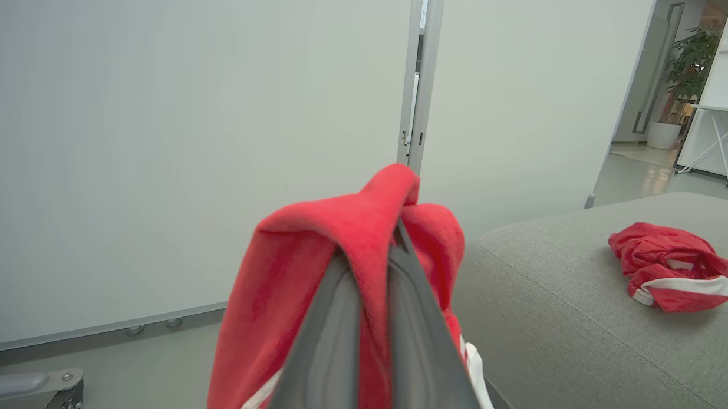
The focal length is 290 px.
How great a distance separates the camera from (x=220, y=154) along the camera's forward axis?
23.39 inches

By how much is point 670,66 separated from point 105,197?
19.284 ft

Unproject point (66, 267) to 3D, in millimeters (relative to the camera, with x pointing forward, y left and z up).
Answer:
(552, 591, -127)

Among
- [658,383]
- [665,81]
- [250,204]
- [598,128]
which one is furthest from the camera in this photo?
[665,81]

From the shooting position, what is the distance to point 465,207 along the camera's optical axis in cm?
95.0

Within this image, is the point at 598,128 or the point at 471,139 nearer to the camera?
the point at 471,139

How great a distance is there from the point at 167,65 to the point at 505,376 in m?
0.804

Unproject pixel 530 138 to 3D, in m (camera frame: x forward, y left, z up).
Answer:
(0.956, -0.560, 0.224)

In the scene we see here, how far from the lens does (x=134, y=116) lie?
50.9 centimetres

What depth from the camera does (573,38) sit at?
875 millimetres

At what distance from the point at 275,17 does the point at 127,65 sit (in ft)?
0.904

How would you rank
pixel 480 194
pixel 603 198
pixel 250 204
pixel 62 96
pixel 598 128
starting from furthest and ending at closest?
pixel 603 198 → pixel 598 128 → pixel 480 194 → pixel 250 204 → pixel 62 96

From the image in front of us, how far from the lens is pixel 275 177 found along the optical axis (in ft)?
2.167

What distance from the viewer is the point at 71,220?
52.7 cm

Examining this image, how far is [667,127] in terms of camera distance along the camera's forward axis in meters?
3.690

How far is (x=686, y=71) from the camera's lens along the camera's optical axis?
11.444ft

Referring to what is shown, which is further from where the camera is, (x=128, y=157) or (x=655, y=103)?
(x=655, y=103)

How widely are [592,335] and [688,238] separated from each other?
0.608 ft

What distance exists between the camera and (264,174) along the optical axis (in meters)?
0.647

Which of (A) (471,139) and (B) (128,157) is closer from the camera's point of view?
(B) (128,157)

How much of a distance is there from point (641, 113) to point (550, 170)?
4.525 m

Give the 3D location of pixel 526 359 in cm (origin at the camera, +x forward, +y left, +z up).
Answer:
(45.2, -25.4, -24.4)

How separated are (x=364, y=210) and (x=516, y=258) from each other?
20.46 inches
